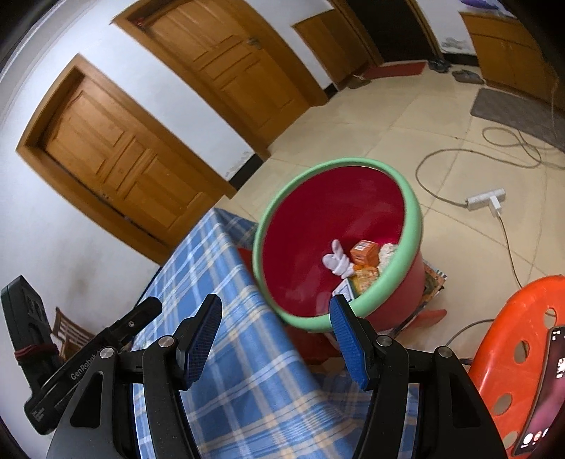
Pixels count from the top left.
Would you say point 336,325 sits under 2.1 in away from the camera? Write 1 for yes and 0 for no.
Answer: 0
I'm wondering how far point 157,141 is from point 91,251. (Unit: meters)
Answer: 1.137 m.
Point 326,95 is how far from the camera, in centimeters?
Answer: 182.2 cm.
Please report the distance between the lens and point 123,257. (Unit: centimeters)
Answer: 160.9 cm.
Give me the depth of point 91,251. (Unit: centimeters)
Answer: 141.4 cm.
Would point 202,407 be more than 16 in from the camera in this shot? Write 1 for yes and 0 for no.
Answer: 0
